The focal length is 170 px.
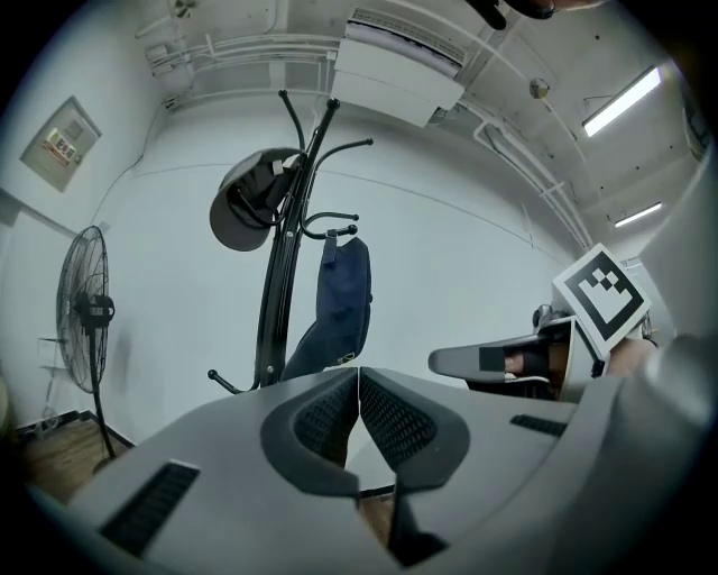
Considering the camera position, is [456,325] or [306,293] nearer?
[306,293]

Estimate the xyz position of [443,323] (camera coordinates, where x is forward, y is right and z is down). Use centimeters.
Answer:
(105.2, 56.6, 25.5)

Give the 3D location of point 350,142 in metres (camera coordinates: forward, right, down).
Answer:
(1.182, -0.073, -1.223)

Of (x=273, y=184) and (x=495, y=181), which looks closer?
(x=273, y=184)

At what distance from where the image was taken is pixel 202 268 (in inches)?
29.34

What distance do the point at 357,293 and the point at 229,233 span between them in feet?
0.730

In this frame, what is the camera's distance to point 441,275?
111.6 centimetres

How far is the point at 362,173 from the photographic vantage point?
3.692ft

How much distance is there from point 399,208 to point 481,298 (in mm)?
952

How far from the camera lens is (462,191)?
137.4 centimetres

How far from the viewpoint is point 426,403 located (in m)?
0.063

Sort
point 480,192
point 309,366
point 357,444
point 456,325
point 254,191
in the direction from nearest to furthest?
point 309,366 < point 254,191 < point 357,444 < point 456,325 < point 480,192

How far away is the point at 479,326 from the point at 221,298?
1.718m

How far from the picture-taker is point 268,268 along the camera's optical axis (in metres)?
0.305

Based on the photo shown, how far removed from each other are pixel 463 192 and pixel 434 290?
43.77 inches

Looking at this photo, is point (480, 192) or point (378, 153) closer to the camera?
point (378, 153)

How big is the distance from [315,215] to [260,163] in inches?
6.67

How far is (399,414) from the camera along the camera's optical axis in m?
0.069

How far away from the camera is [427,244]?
1137 millimetres

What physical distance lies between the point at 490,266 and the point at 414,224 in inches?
32.52

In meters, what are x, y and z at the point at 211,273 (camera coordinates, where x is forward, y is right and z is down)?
(0.756, -0.811, -0.069)

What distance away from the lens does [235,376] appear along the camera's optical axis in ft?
2.274

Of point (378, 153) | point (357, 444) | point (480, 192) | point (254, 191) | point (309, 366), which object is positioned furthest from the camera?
point (480, 192)
